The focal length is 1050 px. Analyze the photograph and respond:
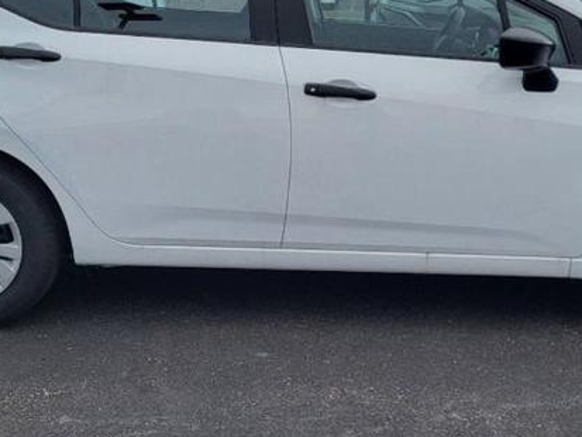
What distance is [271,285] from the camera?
502 centimetres

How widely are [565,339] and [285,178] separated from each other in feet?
4.42

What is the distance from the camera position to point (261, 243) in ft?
14.0

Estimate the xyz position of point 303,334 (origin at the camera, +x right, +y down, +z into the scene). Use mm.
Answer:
(54, 480, 4409)

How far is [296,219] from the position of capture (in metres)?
4.20

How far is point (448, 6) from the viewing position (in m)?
4.18

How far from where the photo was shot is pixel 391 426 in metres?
3.58

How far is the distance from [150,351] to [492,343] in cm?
138

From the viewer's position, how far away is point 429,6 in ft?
13.6

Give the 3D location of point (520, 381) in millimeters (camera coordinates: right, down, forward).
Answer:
(857, 605, 3951)

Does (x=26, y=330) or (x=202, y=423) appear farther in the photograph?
(x=26, y=330)

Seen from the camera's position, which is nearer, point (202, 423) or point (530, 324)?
point (202, 423)

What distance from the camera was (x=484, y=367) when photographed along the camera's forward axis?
408 centimetres

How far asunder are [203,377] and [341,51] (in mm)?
1354

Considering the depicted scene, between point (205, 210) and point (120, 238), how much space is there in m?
0.37

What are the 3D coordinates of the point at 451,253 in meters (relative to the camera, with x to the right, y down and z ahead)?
(0.64, 0.14, 4.22)

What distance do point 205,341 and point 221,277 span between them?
33.6 inches

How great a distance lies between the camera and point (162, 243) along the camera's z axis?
4.30m

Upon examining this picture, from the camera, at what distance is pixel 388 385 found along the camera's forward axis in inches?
154

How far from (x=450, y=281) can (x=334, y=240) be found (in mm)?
1081
